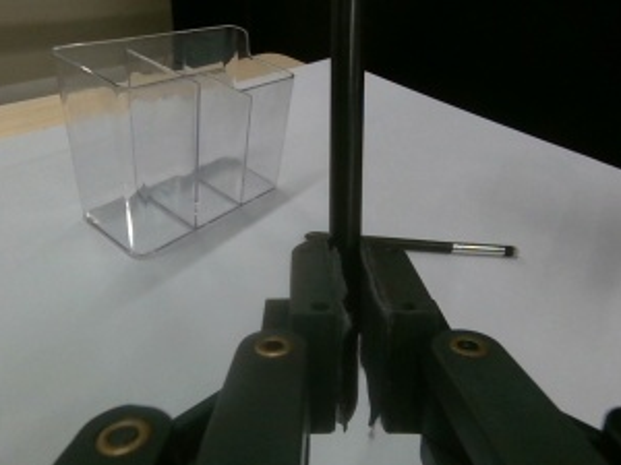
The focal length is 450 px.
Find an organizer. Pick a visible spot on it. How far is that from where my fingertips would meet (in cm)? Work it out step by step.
Where the fingertips would meet: pixel (341, 278), depth ≈ 11.4 cm
Organizer: pixel (174, 104), depth ≈ 21.7 cm
Forward = object depth − fingertip depth = 21.7 − 11.4 = 10.3 cm
Right of the fingertips ≈ -7.2 cm
Down from the fingertips ≈ -7.8 cm
Straight-line distance = √(forward² + right² + down²) = √(10.3² + (-7.2)² + (-7.8)²) = 14.8 cm
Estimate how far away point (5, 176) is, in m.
0.294
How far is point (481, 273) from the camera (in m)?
0.297
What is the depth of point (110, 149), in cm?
22.1
